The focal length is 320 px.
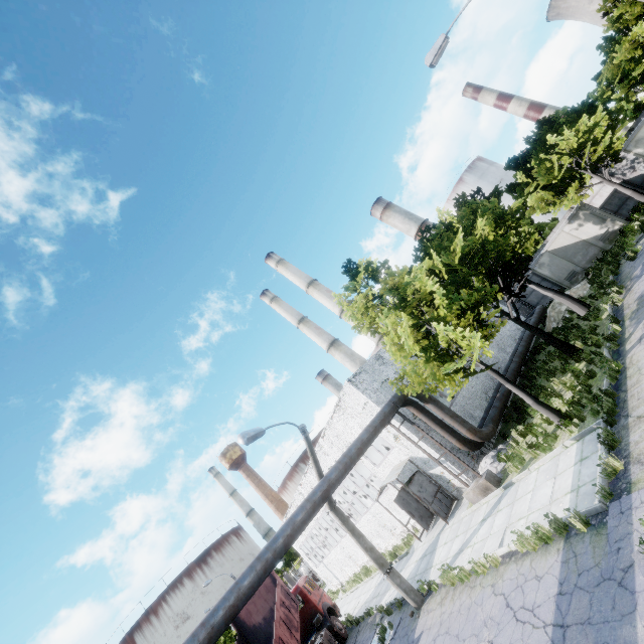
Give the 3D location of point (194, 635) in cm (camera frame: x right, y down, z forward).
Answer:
(-316, 779, 800)

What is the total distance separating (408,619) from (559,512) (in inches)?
320

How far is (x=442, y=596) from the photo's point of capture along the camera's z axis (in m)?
11.0

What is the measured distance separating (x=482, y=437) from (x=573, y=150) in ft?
63.5

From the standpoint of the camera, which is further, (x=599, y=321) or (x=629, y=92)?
(x=629, y=92)

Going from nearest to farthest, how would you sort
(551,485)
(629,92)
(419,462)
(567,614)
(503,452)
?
1. (567,614)
2. (551,485)
3. (503,452)
4. (419,462)
5. (629,92)

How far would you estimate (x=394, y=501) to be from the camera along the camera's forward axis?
58.6 ft

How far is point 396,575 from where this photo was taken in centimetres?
1248

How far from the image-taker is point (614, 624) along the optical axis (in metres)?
5.12

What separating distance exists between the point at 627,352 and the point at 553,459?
4310mm

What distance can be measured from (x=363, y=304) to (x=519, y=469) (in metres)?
8.70

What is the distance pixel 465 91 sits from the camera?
261 ft

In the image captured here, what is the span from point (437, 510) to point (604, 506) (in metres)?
10.7

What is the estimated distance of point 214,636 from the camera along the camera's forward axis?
8.10 metres

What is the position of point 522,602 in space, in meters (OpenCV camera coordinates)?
(4.56, 6.36, 7.31)

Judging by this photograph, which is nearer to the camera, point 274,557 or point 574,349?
point 274,557

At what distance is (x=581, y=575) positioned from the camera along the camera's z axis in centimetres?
635

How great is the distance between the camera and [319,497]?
36.3 ft

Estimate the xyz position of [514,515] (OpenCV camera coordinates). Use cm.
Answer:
(612, 615, 1022)

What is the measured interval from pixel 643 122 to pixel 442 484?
2441 cm

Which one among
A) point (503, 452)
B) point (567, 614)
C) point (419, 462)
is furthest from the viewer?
point (419, 462)

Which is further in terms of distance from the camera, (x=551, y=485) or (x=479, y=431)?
(x=479, y=431)

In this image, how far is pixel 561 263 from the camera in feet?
81.1
